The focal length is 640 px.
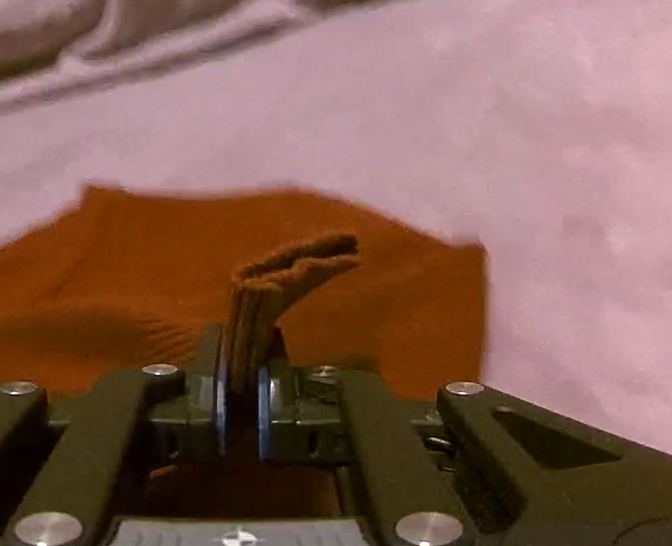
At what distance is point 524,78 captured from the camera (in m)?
0.34

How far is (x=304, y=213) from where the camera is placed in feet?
0.89

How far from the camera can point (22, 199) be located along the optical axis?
340 millimetres

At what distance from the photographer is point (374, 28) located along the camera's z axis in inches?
16.82

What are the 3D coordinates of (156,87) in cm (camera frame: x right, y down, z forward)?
(-12.3, -12.8, 42.0)

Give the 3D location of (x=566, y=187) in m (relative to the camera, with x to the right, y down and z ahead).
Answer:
(0.105, -0.036, 0.278)

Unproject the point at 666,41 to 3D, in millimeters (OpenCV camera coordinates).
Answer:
(218, -139, 356)

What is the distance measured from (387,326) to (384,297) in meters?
0.01

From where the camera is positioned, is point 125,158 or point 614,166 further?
point 125,158

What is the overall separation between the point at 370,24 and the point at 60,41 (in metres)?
0.24

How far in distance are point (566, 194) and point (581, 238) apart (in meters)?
0.03

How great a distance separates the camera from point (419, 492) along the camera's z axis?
6.8 cm

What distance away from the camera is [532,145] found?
11.85 inches

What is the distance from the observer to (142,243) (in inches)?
11.08

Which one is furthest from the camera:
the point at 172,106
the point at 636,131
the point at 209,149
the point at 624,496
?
the point at 172,106

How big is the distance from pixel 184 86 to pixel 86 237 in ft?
0.55

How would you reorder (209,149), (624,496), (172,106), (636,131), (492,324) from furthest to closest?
(172,106) → (209,149) → (636,131) → (492,324) → (624,496)

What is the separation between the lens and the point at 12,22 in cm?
42.0

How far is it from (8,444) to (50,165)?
1.092ft

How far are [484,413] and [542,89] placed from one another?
0.942ft

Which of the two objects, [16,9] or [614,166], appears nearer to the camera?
[614,166]

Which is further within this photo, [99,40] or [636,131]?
[99,40]

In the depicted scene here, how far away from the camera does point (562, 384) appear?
20.9 centimetres
